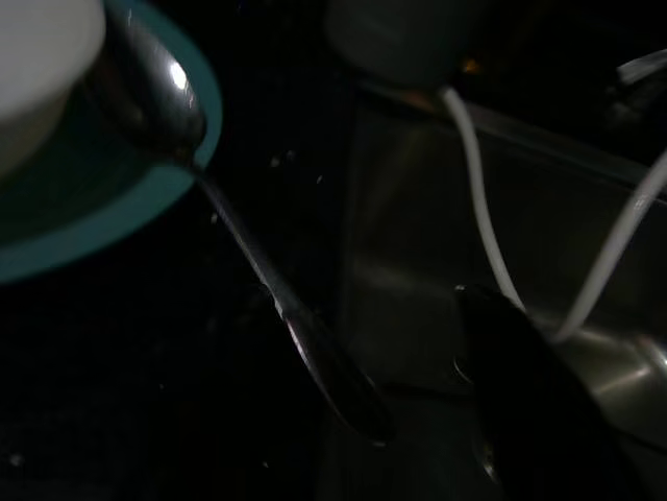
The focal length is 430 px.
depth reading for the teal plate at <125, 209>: 15.3 centimetres.
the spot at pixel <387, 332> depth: 43.9 centimetres.
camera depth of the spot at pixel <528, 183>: 38.4 centimetres.
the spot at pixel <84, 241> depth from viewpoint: 13.8 centimetres.
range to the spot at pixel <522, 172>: 37.9 centimetres.
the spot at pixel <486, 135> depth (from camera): 36.3 centimetres.
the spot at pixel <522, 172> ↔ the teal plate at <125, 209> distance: 33.5 centimetres.
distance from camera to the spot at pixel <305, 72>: 30.6 centimetres.
